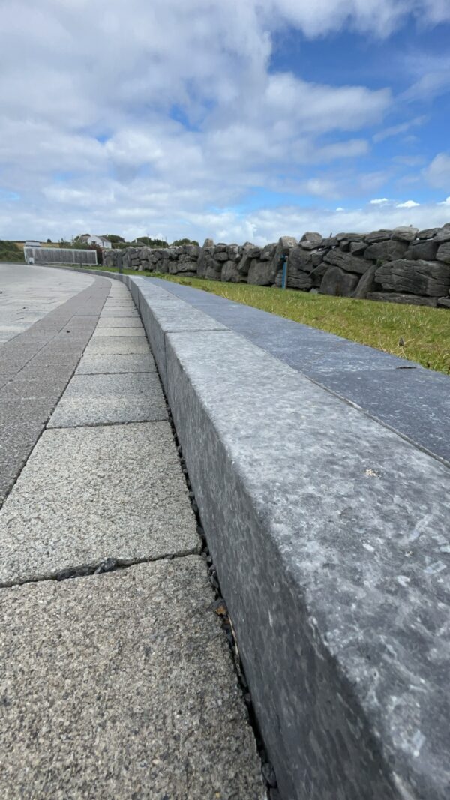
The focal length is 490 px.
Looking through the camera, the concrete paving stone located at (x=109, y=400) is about 1574 millimeters away.
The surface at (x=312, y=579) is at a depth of 553 millimeters.
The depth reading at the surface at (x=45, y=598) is 816 millimeters.
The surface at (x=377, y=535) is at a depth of 593 millimeters.
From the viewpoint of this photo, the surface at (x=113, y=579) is 851 millimeters away.
